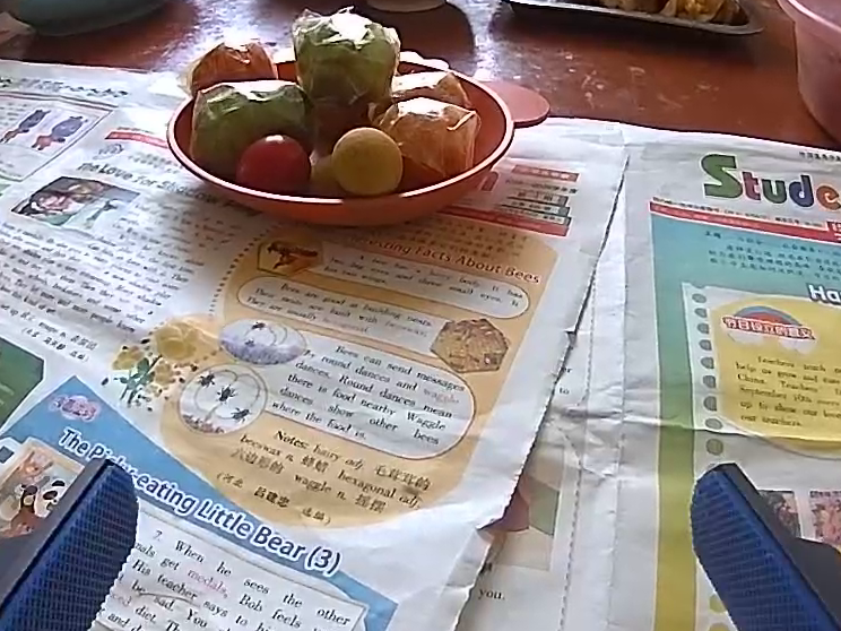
**what sideways direction should the red tomato seen at (272, 163) move in to be centred in the image horizontally?
(a) left
(b) right**
b

**Does the small yellow round fruit seen at (366, 163) have a width below 5 centimetres?
(a) Yes
(b) No**
a

